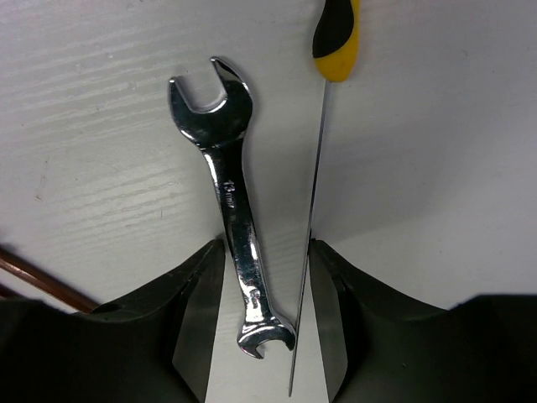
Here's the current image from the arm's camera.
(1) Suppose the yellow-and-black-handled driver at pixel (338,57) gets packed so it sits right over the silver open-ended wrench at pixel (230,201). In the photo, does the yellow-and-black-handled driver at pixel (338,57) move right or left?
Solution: left
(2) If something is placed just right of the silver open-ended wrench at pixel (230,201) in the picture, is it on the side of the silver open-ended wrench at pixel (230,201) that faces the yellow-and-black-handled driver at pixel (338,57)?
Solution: yes
